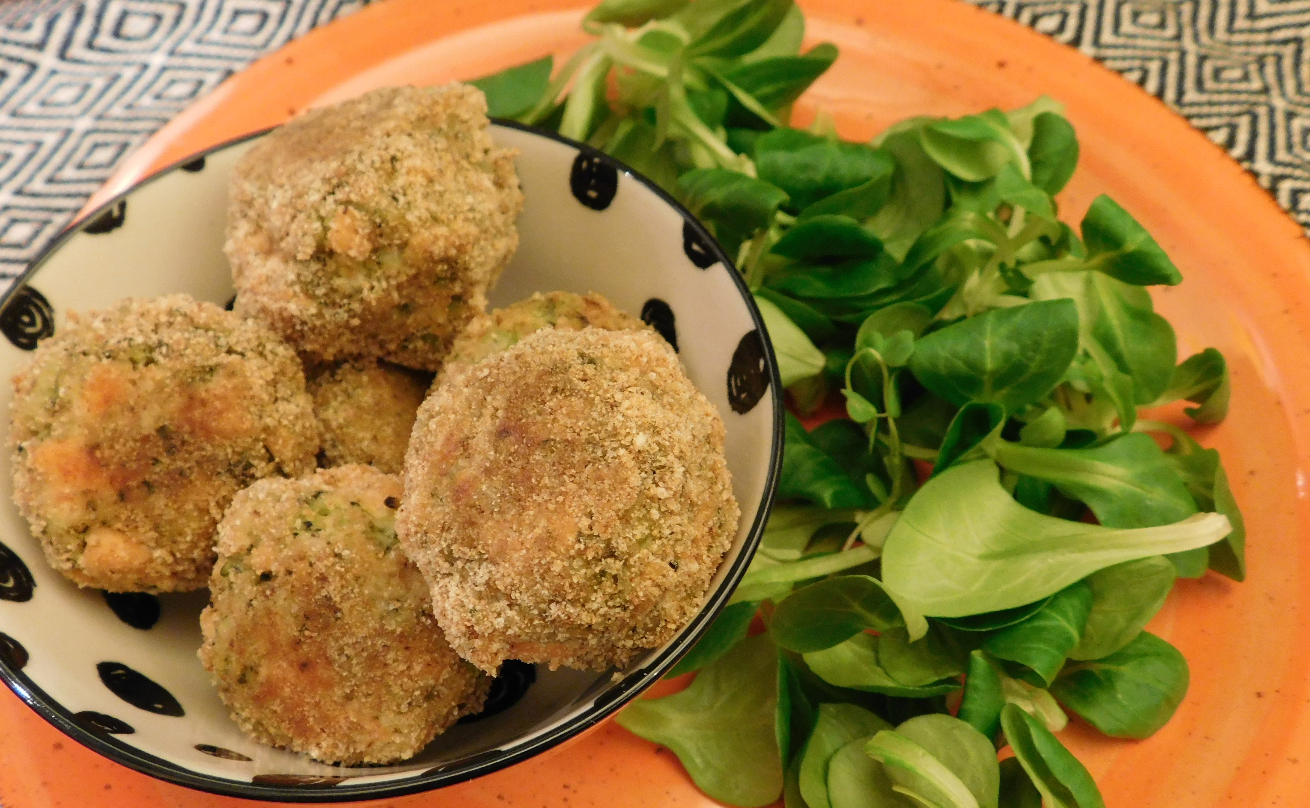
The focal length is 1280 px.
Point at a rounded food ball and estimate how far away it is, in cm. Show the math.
Pixel: (567, 499)
Edge pixels: (481, 667), (651, 334)
Size in pixels = √((651 − 481)² + (667 − 334)²) = 374 px
Physical size ≈ 4.9 cm
Distance = focal length × physical size / size in pixels = 1280 × 4.9 / 374 = 16.8 cm
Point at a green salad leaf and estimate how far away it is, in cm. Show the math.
Pixel: (1006, 545)
Edge pixels: (883, 550), (1229, 529)
Size in pixels = √((1229 − 883)² + (550 − 529)²) = 347 px
Physical size ≈ 5.6 cm
Distance = focal length × physical size / size in pixels = 1280 × 5.6 / 347 = 20.7 cm
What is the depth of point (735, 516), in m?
0.178
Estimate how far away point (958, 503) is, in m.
0.211
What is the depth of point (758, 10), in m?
0.263
